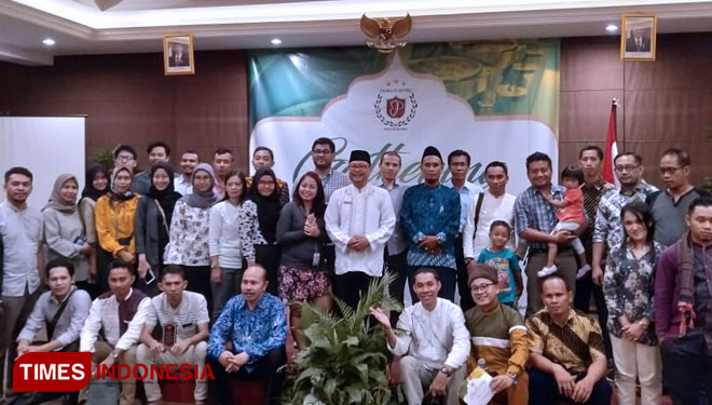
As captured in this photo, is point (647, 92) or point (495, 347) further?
point (647, 92)

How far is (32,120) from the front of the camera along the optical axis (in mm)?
6707

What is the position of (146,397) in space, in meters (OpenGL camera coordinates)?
(-1.29, -1.20, -4.04)

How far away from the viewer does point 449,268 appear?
427 cm

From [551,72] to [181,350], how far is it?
4290 mm

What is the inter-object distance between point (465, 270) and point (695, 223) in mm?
1637

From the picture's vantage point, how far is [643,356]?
346 centimetres

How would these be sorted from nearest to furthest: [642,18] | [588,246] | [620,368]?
[620,368]
[588,246]
[642,18]

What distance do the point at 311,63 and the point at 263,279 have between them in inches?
134

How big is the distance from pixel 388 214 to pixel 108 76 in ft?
14.7

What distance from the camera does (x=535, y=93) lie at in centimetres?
631

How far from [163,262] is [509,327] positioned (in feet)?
7.87

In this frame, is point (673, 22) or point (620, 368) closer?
point (620, 368)

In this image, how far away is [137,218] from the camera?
176 inches

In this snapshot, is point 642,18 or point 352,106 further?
point 352,106

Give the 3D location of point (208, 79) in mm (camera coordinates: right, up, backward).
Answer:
(-1589, 1327, -7105)

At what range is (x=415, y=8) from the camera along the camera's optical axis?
596 centimetres

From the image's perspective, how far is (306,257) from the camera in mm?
4219

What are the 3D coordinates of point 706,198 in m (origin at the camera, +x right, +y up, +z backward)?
(1.77, 0.02, -3.33)

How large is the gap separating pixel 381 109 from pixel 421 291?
3.28 m

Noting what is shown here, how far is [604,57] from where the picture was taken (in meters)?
6.29

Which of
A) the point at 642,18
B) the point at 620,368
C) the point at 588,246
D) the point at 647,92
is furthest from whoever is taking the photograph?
the point at 647,92

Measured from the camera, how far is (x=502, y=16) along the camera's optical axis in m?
5.74
